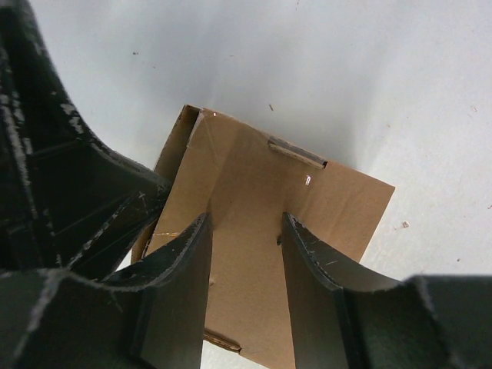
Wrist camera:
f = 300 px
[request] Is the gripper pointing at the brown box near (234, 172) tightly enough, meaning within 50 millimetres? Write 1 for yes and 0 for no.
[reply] 1
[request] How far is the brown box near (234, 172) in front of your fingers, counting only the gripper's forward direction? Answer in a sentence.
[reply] Along the gripper's pointing direction, the brown box near (234, 172) lies ahead of the fingertips by 0.012 metres.
